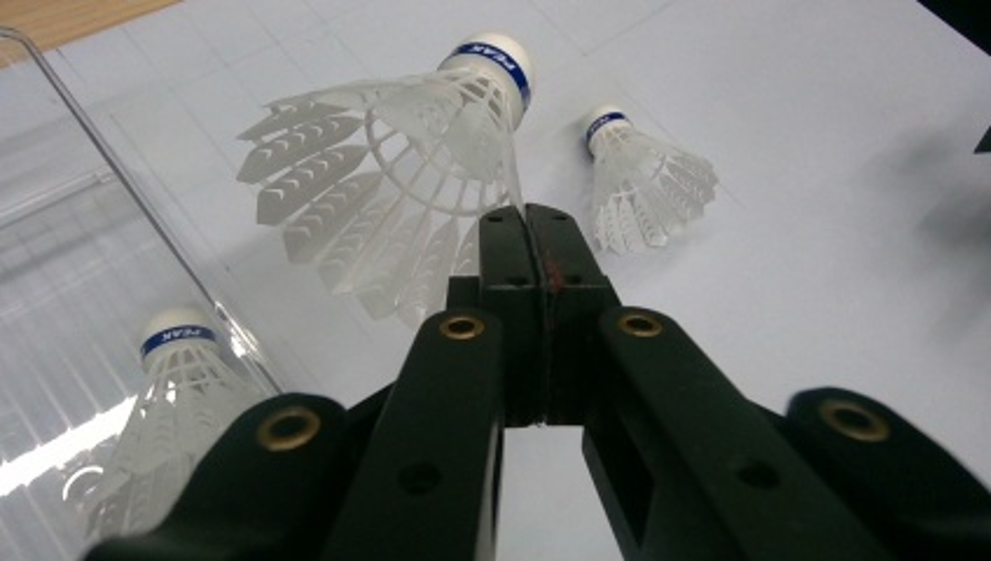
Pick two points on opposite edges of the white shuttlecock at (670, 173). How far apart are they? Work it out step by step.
Real size ≈ 5.5 cm
Endpoints: (593, 182), (712, 169)
Apparent size = √((712 - 593)² + (182 - 169)²) = 120 px
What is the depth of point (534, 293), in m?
0.090
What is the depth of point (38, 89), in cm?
24.3
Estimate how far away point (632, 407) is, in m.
0.068
